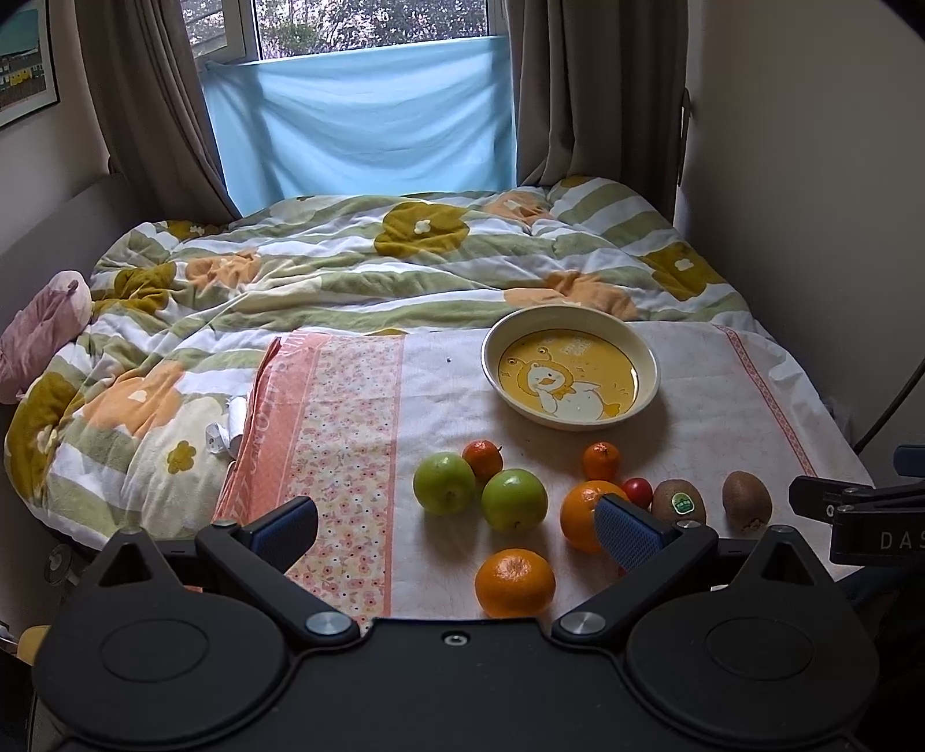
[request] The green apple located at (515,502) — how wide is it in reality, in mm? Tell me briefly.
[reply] About 54 mm.
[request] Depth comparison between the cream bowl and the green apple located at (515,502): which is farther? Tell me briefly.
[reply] I'd go with the cream bowl.
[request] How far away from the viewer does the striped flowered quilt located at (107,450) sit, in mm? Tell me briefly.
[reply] Maybe 631 mm.
